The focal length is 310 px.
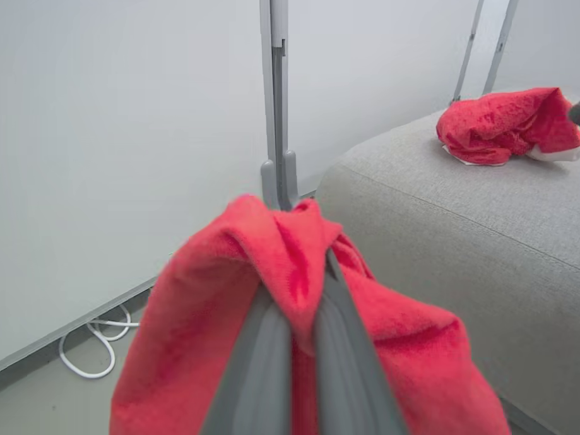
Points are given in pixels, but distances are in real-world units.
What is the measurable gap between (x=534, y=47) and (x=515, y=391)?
50.39 inches

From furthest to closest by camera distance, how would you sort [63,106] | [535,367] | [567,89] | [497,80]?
[497,80], [567,89], [63,106], [535,367]

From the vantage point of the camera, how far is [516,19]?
1090mm

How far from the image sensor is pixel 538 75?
1088mm

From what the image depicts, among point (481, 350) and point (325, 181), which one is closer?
point (481, 350)

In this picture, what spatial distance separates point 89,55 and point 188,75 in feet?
0.492

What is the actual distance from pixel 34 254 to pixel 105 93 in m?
0.272

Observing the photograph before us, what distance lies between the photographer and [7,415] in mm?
522

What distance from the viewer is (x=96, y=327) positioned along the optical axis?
65.3 cm

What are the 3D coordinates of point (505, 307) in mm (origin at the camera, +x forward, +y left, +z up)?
(347, -255, -107)

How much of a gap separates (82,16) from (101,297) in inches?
18.48

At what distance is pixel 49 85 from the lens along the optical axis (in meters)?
0.420

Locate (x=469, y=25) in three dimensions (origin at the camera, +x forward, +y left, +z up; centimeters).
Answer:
(119.9, -74.6, 79.9)

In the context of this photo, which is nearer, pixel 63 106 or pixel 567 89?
pixel 63 106

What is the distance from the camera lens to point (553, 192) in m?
0.369

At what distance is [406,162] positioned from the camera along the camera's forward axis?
1.561 feet

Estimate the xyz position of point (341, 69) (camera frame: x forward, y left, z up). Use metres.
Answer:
(0.800, -0.135, 0.393)

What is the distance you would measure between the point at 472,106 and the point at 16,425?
87.3 centimetres

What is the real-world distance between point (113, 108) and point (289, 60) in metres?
0.381

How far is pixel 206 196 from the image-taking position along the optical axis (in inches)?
26.45

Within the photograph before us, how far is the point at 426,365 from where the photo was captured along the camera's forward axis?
8.4cm

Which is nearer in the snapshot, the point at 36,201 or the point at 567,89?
the point at 36,201

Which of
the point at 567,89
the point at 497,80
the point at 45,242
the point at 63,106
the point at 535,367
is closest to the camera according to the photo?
the point at 535,367
